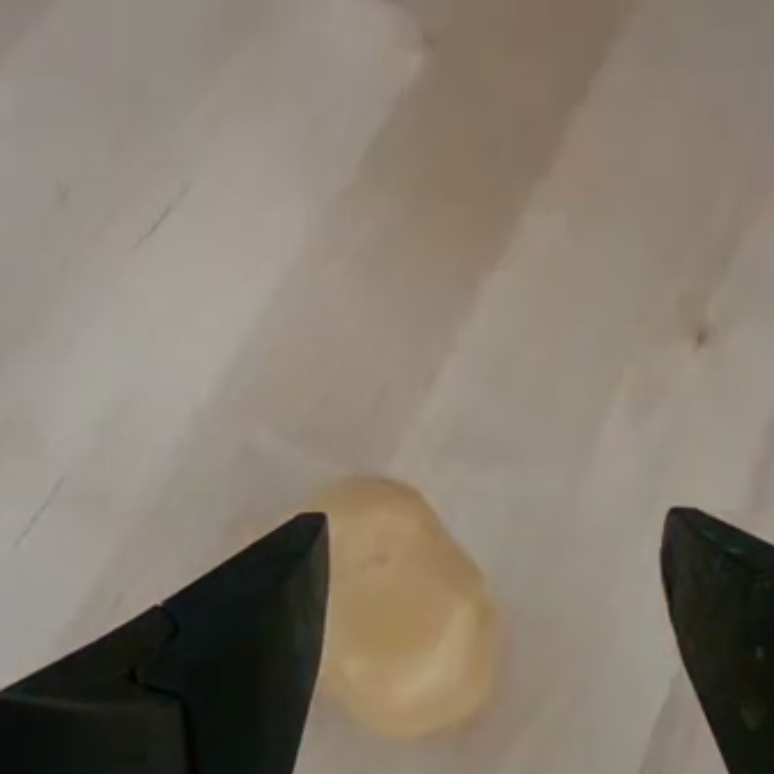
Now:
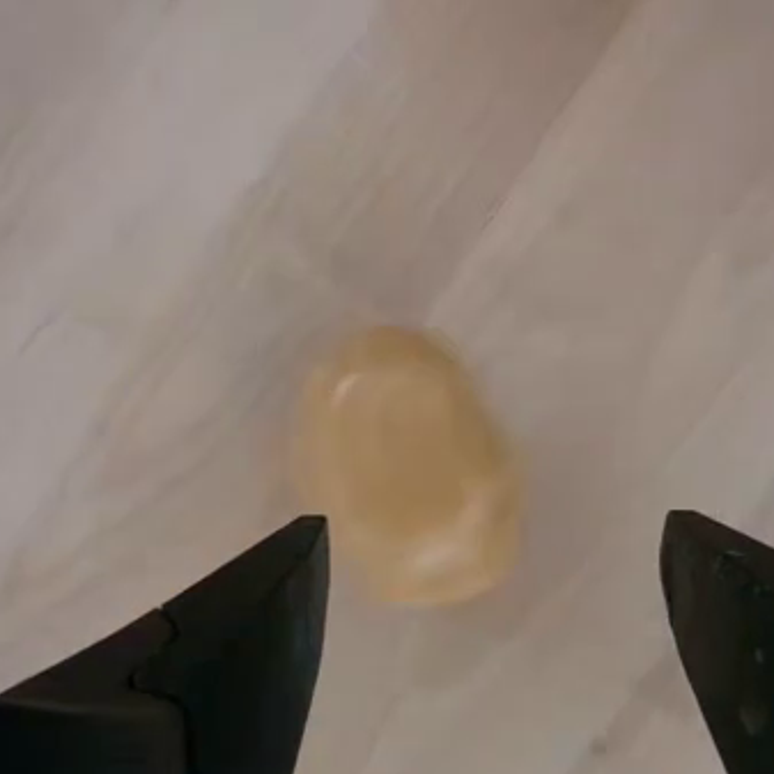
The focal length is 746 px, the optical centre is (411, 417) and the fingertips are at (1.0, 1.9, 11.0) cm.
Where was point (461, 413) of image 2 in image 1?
[435, 542]
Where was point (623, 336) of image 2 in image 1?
[556, 471]
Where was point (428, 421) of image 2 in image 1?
[407, 552]
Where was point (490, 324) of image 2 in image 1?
[443, 473]
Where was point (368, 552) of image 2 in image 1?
[360, 682]
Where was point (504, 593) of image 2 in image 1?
[490, 718]
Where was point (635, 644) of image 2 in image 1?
[620, 758]
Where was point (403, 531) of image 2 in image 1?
[392, 656]
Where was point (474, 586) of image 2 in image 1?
[462, 708]
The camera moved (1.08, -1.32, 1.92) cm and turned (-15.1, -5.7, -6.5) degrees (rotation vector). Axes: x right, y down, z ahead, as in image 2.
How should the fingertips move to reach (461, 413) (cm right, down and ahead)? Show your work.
Match in image 1: (435, 542)
Lens distortion: small
Without the rotation = (435, 542) rotated by (15.1, 5.7, 6.5) degrees = (506, 351)
Disparity in y = 351 - 413 = -62 px
Pixels from centre = 351 - 417 = -66 px
Depth = (focal length * move down - pixels from centre * move ahead) / disparity = (746 * (-1.32) - (-66) * 1.92) / (-62) = (-984.72 - (-126.72)) / (-62) = -858 / (-62) = 13.8 cm
Right of the camera = (x - centre x) * depth / focal length = (461 - 411) * 13.8 / 746 = 0.9 cm
Down from the camera = (y - centre y) * depth / focal length = (413 - 417) * 13.8 / 746 = -0.1 cm
From the fingertips = (right, down, depth) - fingertips = (0.9, -0.1, 13.8) - (1.0, 1.9, 11.0) = (-0.1, -2.0, 2.8) cm
Would closing now pinch that exact spot? no
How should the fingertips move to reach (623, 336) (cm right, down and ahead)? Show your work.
Match in image 1: (556, 471)
Lens distortion: small
Without the rotation = (556, 471) rotated by (15.1, 5.7, 6.5) degrees = (642, 293)
Disparity in y = 293 - 336 = -43 px
Pixels from centre = 293 - 417 = -124 px
Depth = (focal length * move down - pixels from centre * move ahead) / disparity = (746 * (-1.32) - (-124) * 1.92) / (-43) = (-984.72 - (-238.08)) / (-43) = -746.64 / (-43) = 17.4 cm
Right of the camera = (x - centre x) * depth / focal length = (623 - 411) * 17.4 / 746 = 4.9 cm
Down from the camera = (y - centre y) * depth / focal length = (336 - 417) * 17.4 / 746 = -1.9 cm
From the fingertips = (right, down, depth) - fingertips = (4.9, -1.9, 17.4) - (1.0, 1.9, 11.0) = (3.9, -3.8, 6.4) cm
Would closing now pinch that exact spot? no
